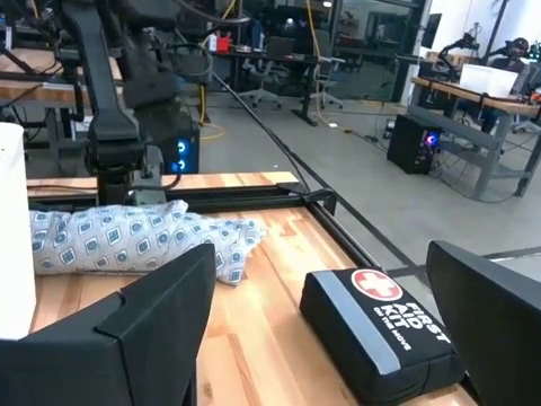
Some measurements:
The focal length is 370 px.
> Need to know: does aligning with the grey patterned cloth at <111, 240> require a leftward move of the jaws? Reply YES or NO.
YES.
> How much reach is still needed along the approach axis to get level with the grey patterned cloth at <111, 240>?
33.1 cm.
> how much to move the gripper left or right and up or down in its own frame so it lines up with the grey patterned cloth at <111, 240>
Left: 25.4 cm; down: 16.0 cm.
